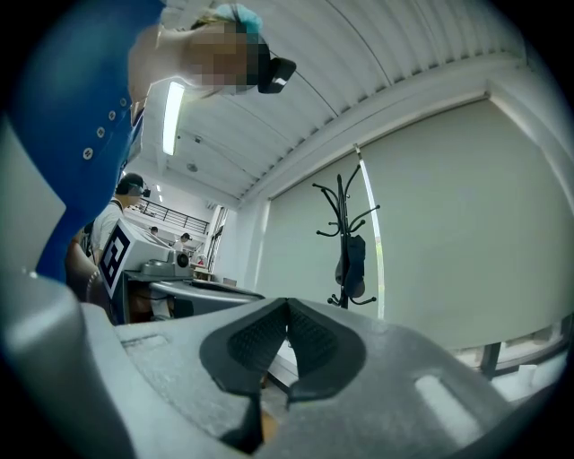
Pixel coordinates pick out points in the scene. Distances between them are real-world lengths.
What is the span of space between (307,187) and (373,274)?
4.395ft

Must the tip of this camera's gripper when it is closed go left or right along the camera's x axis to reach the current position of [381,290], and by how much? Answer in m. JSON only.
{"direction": "right", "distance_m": 0.672}

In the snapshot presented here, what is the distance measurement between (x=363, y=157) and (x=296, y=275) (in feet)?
4.890

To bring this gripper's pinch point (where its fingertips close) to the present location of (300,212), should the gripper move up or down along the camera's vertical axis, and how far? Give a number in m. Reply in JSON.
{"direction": "up", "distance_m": 0.298}

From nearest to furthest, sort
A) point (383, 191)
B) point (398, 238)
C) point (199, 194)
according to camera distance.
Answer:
point (398, 238) < point (383, 191) < point (199, 194)

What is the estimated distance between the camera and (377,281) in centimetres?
85.8

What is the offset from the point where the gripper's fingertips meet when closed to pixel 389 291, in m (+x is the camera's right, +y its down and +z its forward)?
(0.710, 0.372, 0.663)

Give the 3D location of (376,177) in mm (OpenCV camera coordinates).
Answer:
(816, -495, 1090)

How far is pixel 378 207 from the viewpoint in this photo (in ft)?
2.126

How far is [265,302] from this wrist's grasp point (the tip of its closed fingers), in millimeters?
14

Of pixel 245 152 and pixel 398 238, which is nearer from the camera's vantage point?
pixel 398 238

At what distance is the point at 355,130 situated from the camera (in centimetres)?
121.1

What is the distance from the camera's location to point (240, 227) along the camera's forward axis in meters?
2.640

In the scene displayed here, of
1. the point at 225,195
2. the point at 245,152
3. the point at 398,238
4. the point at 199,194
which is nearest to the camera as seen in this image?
the point at 398,238

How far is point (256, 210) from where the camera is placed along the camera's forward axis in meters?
2.346

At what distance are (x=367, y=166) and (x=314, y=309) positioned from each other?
5.018 ft

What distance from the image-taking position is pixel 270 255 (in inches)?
75.80

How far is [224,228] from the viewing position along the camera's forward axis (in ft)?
11.606

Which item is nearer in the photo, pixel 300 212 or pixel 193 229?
pixel 300 212

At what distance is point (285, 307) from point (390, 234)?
3.617ft

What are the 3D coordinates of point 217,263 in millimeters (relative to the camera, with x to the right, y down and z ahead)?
(-1812, 820, 3171)

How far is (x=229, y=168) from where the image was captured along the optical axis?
7.107ft

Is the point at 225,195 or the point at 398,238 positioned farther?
the point at 225,195

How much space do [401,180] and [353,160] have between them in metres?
0.609

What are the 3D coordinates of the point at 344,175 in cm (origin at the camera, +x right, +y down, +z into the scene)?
(62.0, -61.6, 137.3)

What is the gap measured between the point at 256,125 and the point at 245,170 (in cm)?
89.1

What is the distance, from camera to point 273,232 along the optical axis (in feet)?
6.690
